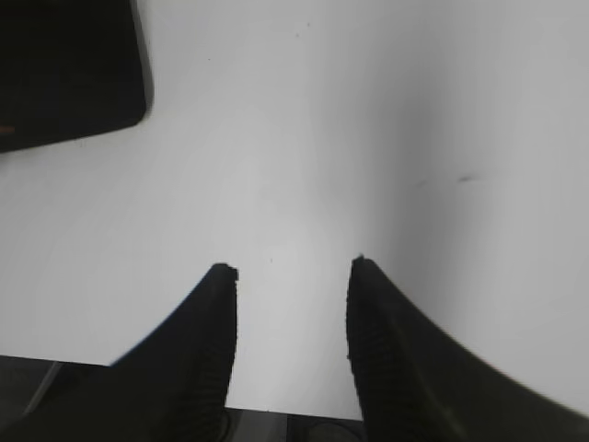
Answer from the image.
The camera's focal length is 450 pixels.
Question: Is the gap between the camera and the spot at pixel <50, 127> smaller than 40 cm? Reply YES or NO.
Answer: YES

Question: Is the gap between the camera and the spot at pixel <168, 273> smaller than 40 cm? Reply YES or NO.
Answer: YES

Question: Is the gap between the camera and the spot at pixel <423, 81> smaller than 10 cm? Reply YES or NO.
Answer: NO

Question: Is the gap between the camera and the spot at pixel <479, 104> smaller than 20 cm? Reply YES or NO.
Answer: NO

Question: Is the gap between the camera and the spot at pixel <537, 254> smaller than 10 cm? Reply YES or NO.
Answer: NO

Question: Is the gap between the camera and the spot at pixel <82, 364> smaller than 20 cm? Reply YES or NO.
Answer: NO

